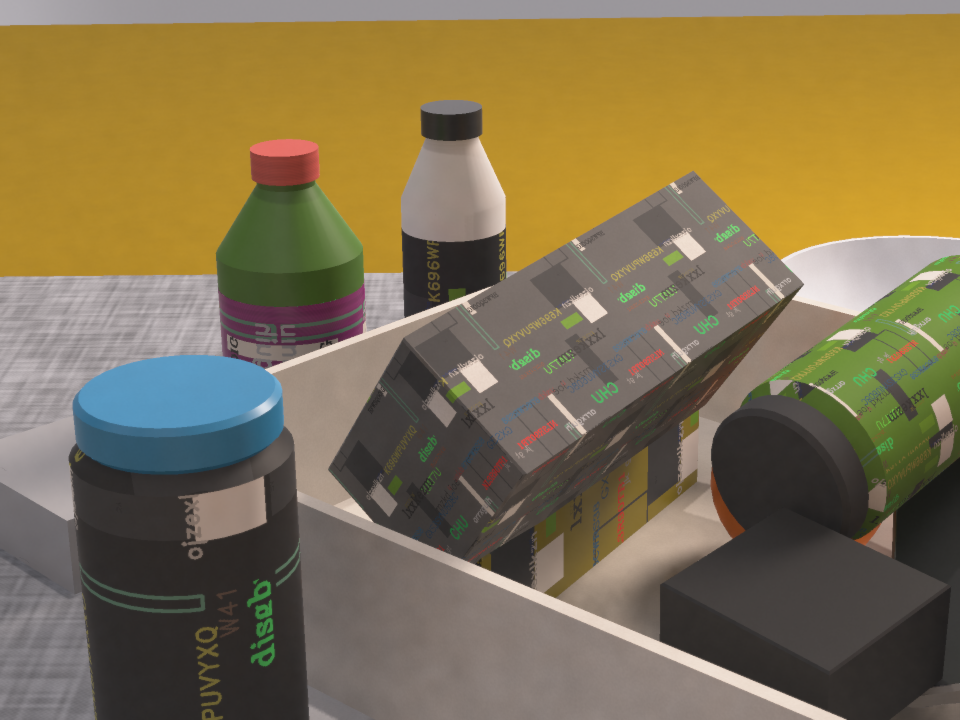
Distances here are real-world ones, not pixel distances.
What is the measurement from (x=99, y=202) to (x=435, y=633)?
9.853 feet

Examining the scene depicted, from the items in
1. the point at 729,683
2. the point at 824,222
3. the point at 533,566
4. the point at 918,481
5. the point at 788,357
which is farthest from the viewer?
the point at 824,222

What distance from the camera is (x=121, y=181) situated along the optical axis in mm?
3665

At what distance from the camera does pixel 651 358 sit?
677 millimetres

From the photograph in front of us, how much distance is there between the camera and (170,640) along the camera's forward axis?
22.61 inches

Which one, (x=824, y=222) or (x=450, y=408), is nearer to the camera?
(x=450, y=408)

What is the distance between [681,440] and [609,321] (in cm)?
15.9

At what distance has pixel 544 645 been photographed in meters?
0.600

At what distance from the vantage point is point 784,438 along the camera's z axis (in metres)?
0.652

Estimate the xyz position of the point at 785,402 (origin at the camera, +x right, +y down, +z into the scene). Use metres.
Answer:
(0.107, 0.015, 0.657)

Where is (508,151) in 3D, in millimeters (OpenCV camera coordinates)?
(58, -425, 3833)

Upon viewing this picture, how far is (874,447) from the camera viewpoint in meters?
0.651

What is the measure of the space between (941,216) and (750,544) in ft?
9.334

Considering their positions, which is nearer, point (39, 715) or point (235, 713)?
point (235, 713)

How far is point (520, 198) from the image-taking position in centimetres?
351.5

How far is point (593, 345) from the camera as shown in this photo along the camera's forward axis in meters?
0.670

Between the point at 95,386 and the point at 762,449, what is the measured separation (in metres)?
0.233
